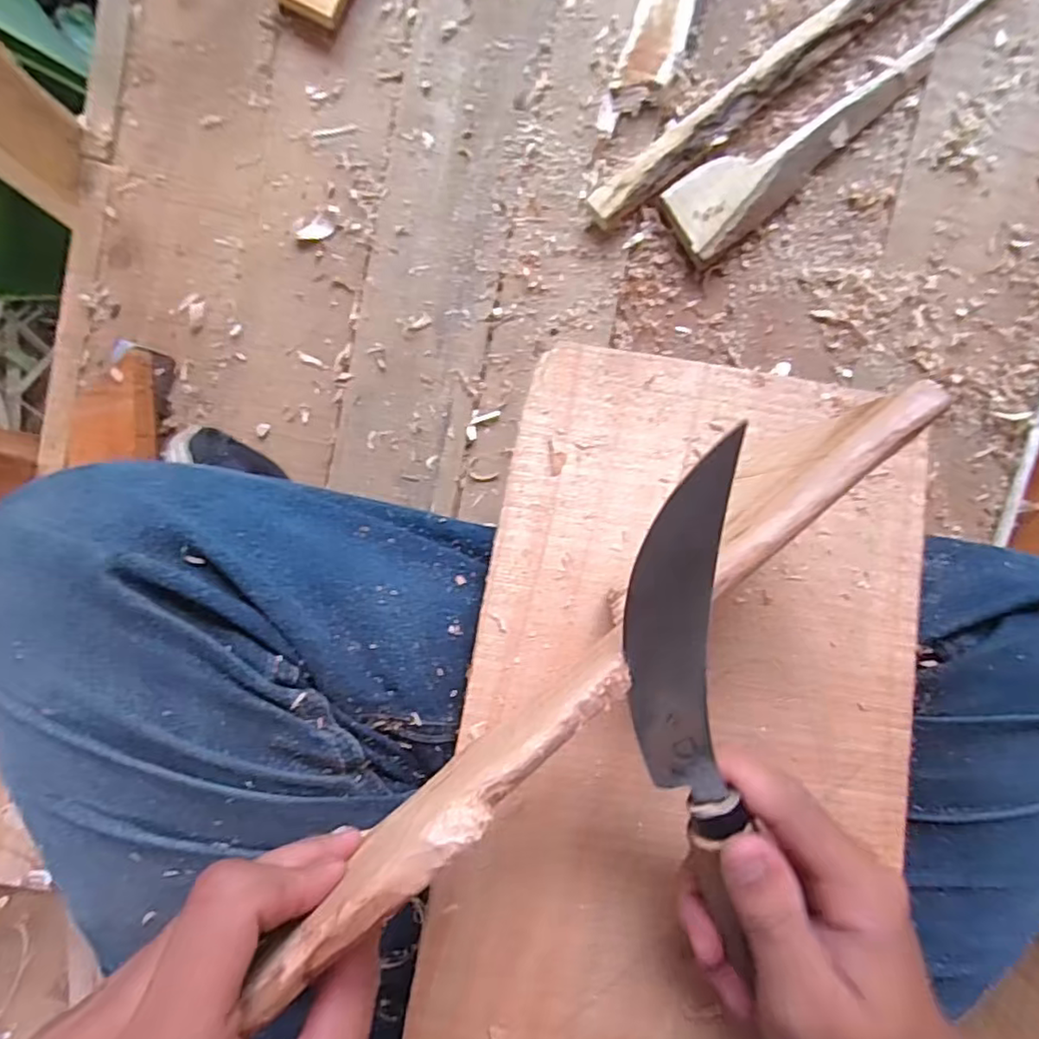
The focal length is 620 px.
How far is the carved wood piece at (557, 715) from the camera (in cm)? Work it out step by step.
Opposite edges: (236, 1019), (928, 380)
Real span ≈ 25.8 cm
Span in the image = sqrt((928 - 236)^2 + (1019 - 380)^2) = 942 px
Distance = focal length * real span / span in the image = 620 * 25.8 / 942 = 17.0 cm
